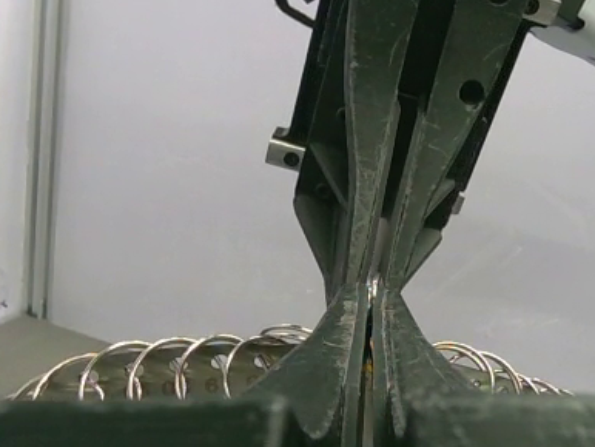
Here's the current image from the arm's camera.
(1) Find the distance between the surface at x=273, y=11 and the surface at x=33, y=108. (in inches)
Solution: Around 14.7 inches.
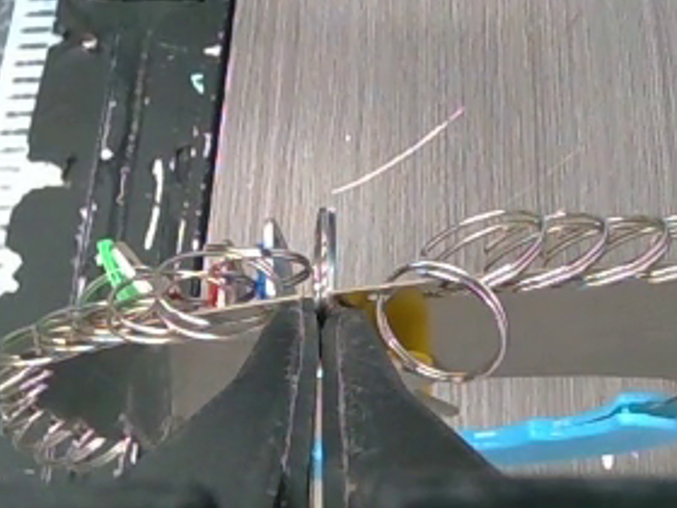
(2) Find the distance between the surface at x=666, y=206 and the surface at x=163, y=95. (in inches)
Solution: Around 10.5 inches.
